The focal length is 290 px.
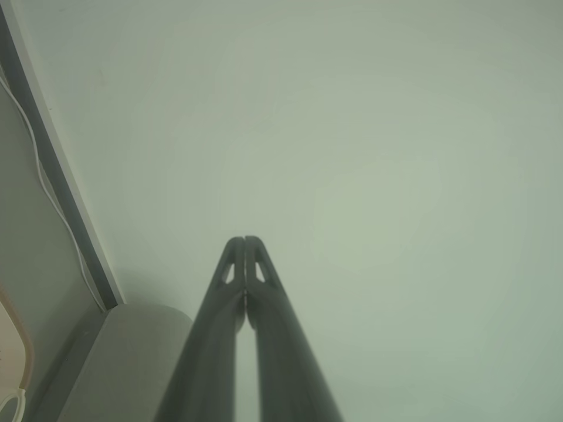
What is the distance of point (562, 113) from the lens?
28.41 inches

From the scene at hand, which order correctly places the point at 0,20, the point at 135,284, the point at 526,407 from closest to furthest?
the point at 0,20
the point at 135,284
the point at 526,407

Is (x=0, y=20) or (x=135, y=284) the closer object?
(x=0, y=20)

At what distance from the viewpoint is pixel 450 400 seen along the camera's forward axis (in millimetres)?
1254

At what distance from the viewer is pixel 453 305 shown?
0.979 meters

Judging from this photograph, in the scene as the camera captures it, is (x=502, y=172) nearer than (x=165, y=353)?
No

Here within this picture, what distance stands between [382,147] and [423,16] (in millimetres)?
271

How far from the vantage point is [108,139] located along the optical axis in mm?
662

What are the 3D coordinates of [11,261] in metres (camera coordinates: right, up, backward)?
(-0.580, -0.107, -0.538)

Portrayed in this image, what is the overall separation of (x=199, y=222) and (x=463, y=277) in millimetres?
828

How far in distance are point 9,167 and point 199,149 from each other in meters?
0.423

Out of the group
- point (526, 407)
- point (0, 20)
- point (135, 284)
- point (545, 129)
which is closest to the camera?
point (0, 20)

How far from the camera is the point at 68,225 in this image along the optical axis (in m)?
0.743

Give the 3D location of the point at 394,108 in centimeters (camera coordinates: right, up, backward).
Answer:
(25.7, 23.3, -68.4)

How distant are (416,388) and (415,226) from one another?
820 mm

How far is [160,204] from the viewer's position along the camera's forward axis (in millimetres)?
754

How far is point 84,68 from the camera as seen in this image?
1.927 ft

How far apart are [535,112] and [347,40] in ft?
1.606

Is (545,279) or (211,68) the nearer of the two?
(211,68)

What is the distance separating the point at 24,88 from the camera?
0.581 meters

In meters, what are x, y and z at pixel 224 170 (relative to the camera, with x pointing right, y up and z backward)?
(-0.144, 0.104, -0.722)

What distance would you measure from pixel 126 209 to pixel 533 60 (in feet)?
3.402

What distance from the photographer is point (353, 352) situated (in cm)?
108.0
